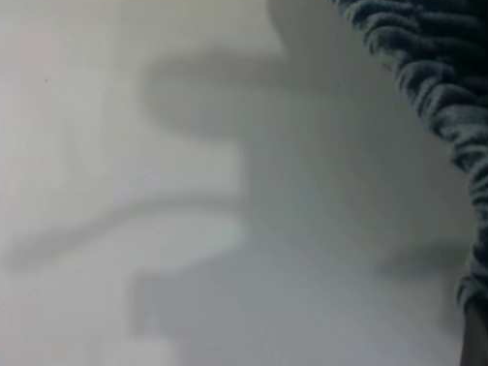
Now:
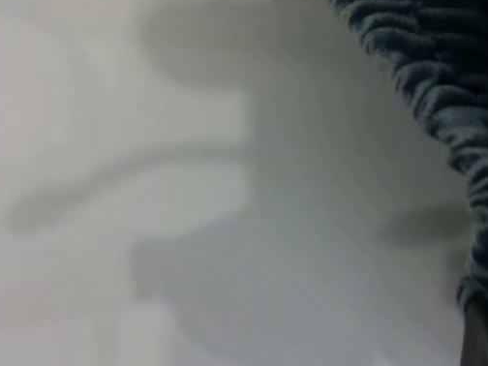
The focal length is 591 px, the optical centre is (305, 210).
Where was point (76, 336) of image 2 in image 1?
out of view
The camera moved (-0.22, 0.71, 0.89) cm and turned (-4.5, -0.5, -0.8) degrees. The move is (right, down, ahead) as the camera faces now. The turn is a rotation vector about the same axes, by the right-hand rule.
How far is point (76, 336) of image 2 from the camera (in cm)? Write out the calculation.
In image 1: out of view, so can't triangulate
Estimated depth ≈ 18.3 cm
